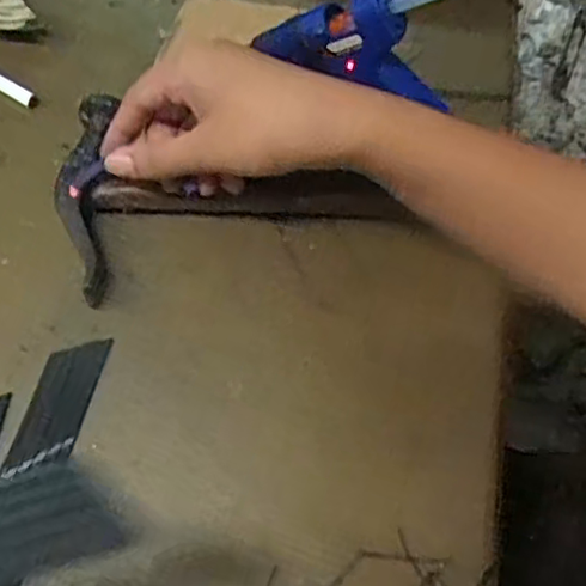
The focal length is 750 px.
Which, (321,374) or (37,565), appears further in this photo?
(321,374)

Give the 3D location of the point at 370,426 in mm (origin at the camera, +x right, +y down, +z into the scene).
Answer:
(35, 60, 347)

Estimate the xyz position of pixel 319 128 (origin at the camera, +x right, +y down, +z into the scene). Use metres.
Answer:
(0.012, -0.072, 0.322)

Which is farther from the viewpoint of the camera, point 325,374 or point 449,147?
point 325,374

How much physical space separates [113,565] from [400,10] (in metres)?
0.284

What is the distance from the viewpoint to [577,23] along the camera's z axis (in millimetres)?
476

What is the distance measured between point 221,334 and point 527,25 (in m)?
0.321

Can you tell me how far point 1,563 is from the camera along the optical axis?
0.298 m

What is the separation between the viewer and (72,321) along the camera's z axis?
1.202ft

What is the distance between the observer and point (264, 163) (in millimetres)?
337

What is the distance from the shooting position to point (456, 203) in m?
0.328

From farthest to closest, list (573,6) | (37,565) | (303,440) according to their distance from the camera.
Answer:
(573,6)
(303,440)
(37,565)

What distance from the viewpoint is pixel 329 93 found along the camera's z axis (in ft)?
1.062

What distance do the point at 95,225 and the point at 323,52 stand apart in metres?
0.153

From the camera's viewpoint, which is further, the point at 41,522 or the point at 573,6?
the point at 573,6

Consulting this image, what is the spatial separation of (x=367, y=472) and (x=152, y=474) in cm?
9.4

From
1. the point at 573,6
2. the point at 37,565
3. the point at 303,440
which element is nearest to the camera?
the point at 37,565

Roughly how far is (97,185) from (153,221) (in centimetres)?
3.5

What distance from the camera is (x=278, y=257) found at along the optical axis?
39.0 centimetres

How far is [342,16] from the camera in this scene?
37.9cm

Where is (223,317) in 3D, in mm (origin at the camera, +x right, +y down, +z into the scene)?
(-35, 12, 374)

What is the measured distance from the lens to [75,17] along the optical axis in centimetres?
50.2

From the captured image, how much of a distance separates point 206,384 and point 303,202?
115 mm
